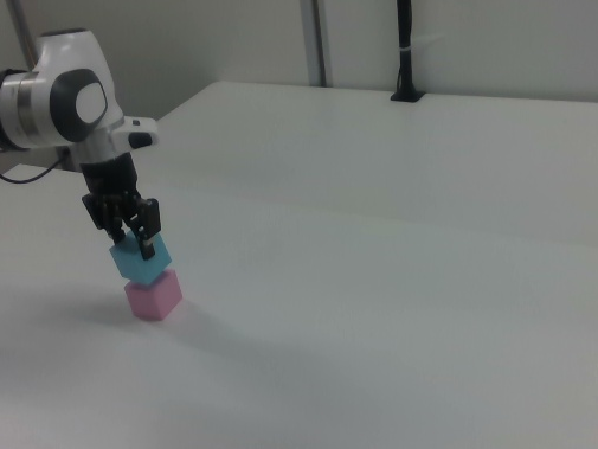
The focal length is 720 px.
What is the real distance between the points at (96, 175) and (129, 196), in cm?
5.7
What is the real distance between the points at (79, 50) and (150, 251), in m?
0.325
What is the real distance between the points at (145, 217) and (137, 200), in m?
0.028
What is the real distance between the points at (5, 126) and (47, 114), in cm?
6.5
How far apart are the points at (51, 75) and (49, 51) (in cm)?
5.1
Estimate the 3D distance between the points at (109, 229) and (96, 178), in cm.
11.6
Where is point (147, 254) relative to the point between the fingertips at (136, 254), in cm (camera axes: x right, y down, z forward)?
2.3, 0.0, -2.7
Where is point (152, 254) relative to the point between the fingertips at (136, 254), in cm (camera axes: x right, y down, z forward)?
3.0, 0.0, -2.5
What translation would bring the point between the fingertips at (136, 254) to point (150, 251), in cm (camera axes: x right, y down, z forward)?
2.9, -0.4, -2.9
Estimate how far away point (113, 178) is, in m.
1.052
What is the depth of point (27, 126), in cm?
90.8
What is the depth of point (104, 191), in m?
1.059
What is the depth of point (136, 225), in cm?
110.3
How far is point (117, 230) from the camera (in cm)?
115.3
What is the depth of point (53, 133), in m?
0.910
